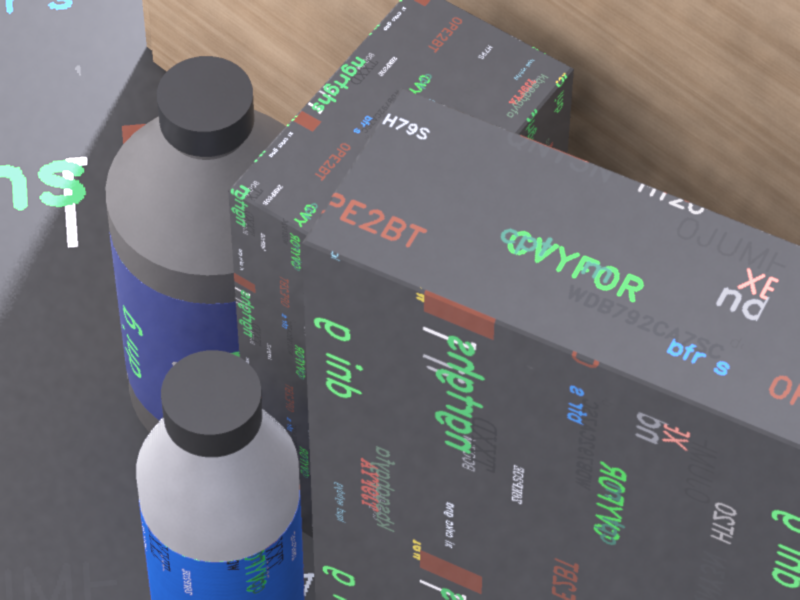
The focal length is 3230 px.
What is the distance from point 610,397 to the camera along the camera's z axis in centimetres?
80.2

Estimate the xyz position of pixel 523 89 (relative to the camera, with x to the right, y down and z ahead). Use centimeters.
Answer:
(3.8, -6.4, 98.3)

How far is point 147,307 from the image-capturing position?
1.053m

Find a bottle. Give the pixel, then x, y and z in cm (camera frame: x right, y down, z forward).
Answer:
(219,489), at (-5.5, 5.7, 97.6)

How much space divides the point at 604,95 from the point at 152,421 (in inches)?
8.37

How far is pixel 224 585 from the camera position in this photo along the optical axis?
1.010m

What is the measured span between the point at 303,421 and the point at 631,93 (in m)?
0.152

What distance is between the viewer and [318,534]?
932 mm

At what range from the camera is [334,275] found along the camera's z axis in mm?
819

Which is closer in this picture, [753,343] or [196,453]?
[753,343]

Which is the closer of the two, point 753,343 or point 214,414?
point 753,343

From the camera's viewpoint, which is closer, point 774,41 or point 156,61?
point 774,41

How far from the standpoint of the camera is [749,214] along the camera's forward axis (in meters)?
0.993

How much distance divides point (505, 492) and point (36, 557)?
0.922 ft

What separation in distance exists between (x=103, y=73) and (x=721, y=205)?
307mm

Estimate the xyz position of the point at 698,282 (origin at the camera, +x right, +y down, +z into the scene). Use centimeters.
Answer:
(7.5, -0.4, 80.7)

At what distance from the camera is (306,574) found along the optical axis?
43.03 inches

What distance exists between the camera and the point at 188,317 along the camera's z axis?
1.046 m
